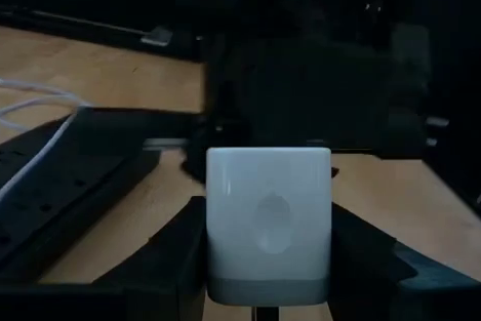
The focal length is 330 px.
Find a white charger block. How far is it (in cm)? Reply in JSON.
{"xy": [269, 183], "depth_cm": 8.4}
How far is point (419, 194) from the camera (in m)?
0.359
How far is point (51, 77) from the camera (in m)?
0.448
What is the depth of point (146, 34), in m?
0.665
